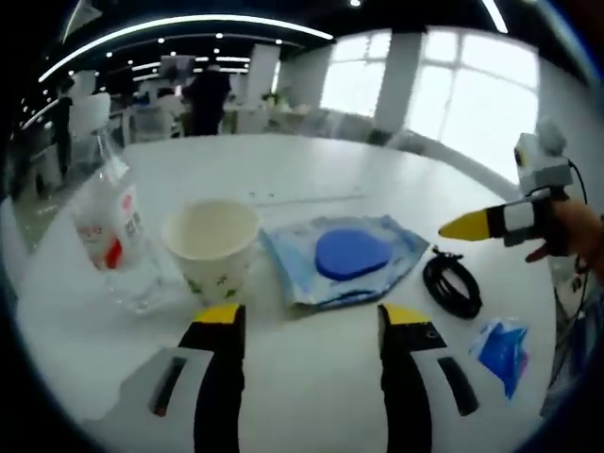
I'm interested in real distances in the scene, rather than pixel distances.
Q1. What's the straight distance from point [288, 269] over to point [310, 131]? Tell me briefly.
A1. Between point [288, 269] and point [310, 131], the distance is 2.445 meters.

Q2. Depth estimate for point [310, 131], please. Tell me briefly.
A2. The depth of point [310, 131] is 2.334 meters.

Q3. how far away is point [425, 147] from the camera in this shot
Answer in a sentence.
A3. Relative to the camera, point [425, 147] sits at a depth of 2.118 meters.

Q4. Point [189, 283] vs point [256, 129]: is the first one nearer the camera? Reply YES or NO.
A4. YES

